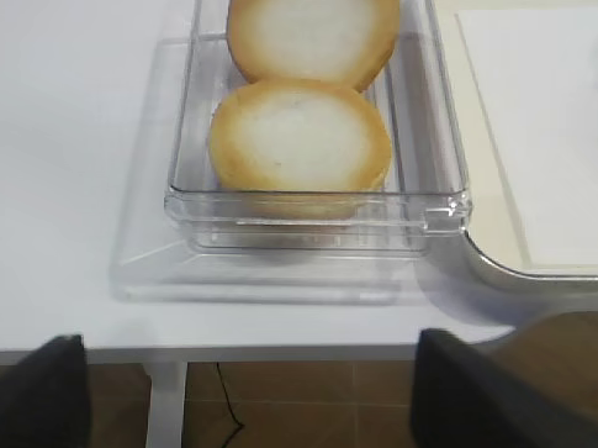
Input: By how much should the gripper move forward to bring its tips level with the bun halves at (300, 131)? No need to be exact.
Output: 21 centimetres.
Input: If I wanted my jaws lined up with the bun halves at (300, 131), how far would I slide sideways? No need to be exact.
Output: Right 3 centimetres.
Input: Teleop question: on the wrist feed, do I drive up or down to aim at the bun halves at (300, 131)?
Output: Up.
